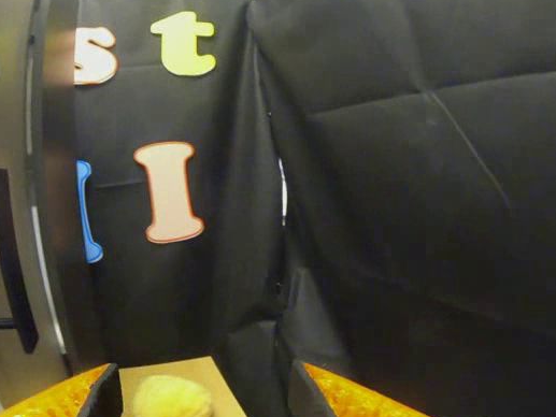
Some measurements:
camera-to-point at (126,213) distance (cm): 77
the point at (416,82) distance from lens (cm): 50
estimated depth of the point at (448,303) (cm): 50
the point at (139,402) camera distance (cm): 51
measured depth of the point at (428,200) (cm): 52
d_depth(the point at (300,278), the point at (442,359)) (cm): 43
